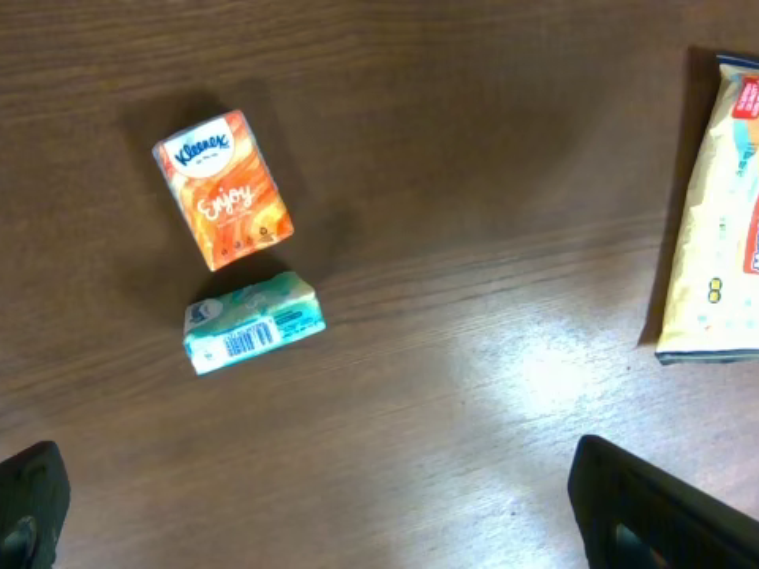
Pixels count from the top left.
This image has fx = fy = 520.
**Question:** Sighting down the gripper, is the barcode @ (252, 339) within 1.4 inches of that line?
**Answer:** Nope.

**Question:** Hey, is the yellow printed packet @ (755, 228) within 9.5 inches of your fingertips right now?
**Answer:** Nope.

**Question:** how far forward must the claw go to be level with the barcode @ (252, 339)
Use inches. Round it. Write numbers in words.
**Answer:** Six inches.

